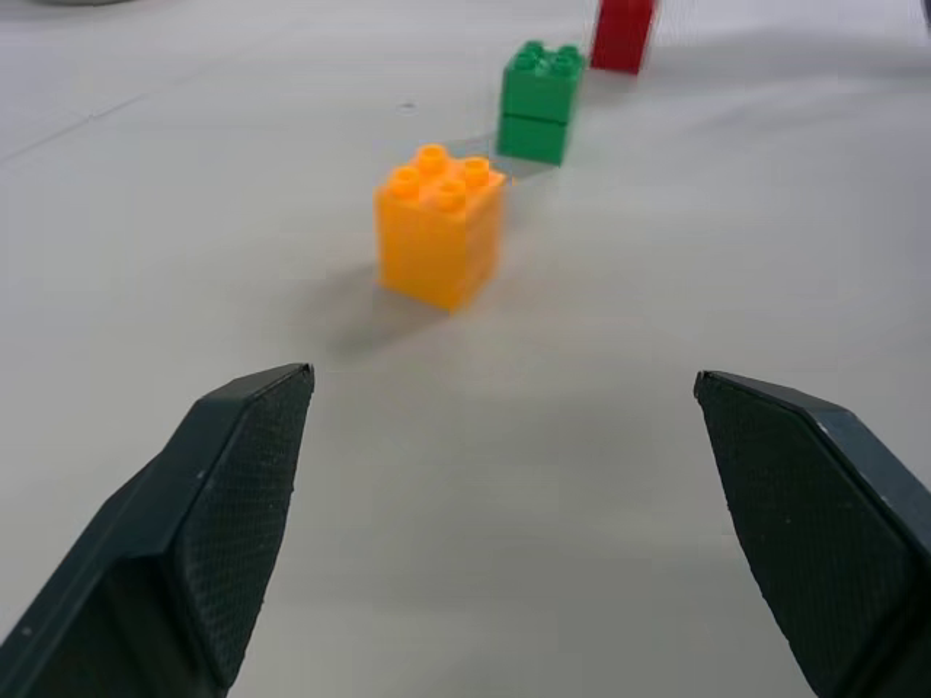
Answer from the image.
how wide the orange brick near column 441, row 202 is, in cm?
~4.2 cm.

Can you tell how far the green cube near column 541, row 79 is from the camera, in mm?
~249 mm.

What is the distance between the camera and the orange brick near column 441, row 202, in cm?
~17.5 cm.

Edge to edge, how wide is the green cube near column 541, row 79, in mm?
~33 mm.

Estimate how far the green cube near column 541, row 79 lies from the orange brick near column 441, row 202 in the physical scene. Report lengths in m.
~0.112 m.

